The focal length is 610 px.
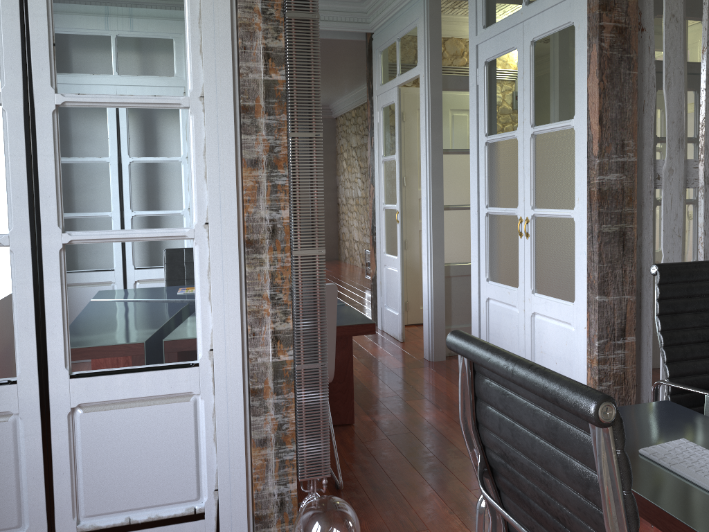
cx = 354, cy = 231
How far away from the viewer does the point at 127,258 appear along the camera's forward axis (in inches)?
78.4

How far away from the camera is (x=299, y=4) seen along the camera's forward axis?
206 centimetres

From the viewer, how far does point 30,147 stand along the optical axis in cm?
188

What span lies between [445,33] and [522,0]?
2694 mm

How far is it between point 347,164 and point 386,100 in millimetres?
5913

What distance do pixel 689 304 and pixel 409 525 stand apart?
132 centimetres

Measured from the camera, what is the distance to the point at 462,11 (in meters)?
5.80

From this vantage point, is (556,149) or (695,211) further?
(695,211)

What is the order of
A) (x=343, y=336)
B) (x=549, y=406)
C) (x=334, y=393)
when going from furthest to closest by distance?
(x=334, y=393), (x=343, y=336), (x=549, y=406)

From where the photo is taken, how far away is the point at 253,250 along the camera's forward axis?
2.06 meters

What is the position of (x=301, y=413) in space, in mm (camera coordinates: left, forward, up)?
(183, 2117, -626)

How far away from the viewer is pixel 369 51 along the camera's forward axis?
5.88m

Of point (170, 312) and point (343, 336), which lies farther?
point (343, 336)

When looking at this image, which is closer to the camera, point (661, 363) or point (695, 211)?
point (661, 363)

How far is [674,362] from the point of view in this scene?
2.02 metres

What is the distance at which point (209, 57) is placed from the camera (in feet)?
6.58

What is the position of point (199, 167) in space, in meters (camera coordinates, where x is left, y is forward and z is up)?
(0.51, 2.03, 0.21)

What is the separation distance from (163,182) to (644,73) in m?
1.86

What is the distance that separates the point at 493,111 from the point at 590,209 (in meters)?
1.42

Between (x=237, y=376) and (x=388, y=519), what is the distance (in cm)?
90

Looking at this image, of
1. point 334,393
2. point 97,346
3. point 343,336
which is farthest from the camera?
point 334,393

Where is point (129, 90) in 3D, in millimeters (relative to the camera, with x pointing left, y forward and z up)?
(721, 1968, 454)

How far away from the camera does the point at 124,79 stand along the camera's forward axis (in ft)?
6.43
